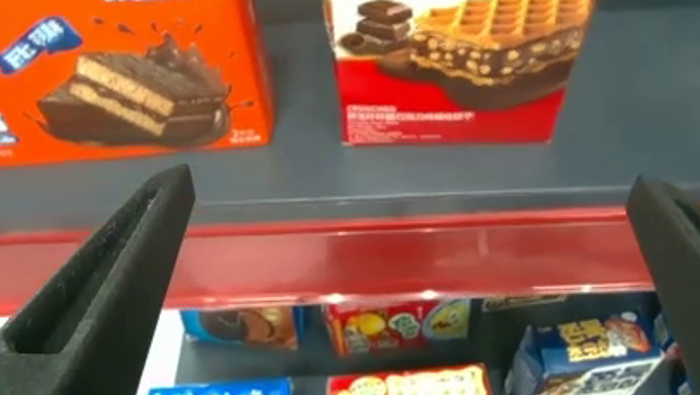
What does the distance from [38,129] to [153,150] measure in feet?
0.15

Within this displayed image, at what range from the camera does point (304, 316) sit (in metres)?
0.58

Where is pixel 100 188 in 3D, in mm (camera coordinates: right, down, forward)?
(-104, -4, 241)

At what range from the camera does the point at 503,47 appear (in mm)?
211

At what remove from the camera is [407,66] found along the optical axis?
21.7 cm

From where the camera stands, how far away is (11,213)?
0.23 m

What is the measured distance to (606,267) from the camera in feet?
0.77

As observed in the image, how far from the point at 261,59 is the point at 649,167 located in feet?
0.56

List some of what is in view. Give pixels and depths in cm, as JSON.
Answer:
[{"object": "orange cake box", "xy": [42, 33], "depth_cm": 20.3}, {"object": "red-and-white wafer box", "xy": [460, 9], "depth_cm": 20.0}]

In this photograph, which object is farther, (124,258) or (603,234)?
(603,234)

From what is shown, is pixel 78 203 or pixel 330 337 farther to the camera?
pixel 330 337

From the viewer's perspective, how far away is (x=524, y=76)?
0.727ft

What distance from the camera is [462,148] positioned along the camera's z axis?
24.7 centimetres

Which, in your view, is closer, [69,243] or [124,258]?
[124,258]

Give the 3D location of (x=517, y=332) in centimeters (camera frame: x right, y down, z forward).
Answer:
(16.9, 13.6, 56.8)

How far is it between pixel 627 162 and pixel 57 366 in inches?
9.17

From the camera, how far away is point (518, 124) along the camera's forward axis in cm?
24.1

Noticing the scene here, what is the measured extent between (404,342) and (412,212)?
0.35 meters
